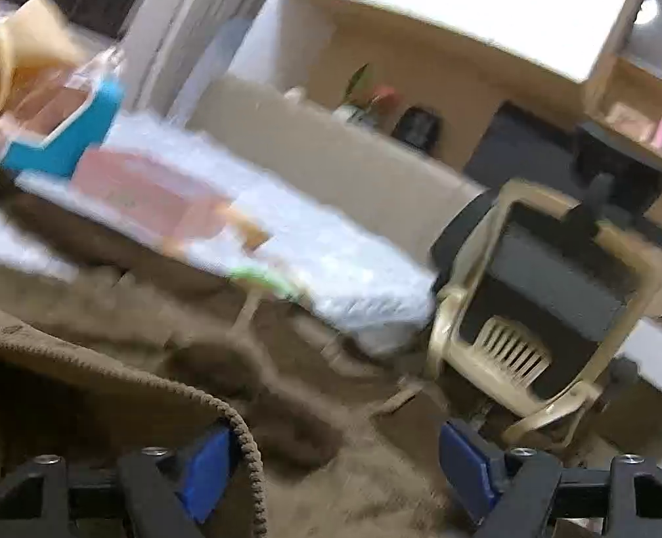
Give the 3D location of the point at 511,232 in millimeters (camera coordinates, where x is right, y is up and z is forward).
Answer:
(451, 96, 1168)

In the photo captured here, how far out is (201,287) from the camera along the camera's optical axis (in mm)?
412

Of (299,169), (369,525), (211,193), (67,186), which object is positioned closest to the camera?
(369,525)

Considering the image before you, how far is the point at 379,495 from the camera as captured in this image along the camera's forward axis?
12.04 inches

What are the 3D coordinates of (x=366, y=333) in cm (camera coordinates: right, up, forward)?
(6.9, -12.6, 95.6)

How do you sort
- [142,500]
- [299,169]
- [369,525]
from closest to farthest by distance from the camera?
[142,500] < [369,525] < [299,169]

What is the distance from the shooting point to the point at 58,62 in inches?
26.02

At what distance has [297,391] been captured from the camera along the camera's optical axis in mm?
360

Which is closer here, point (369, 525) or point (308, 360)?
point (369, 525)

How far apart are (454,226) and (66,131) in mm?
924

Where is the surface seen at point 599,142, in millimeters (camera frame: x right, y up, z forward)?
(601, 298, 965)

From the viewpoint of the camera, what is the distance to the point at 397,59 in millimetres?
2214

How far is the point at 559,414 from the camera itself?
102.3cm

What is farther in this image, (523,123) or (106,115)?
(523,123)

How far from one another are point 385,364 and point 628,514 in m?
0.46

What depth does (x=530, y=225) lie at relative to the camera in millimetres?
1122

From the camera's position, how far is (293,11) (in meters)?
2.18

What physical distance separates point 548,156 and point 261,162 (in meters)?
1.15

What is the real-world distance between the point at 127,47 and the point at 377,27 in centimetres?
139.8

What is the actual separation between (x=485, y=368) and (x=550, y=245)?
340 mm

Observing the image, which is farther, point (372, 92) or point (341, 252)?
point (372, 92)

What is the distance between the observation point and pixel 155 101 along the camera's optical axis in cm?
260.7

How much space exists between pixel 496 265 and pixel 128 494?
3.987 feet
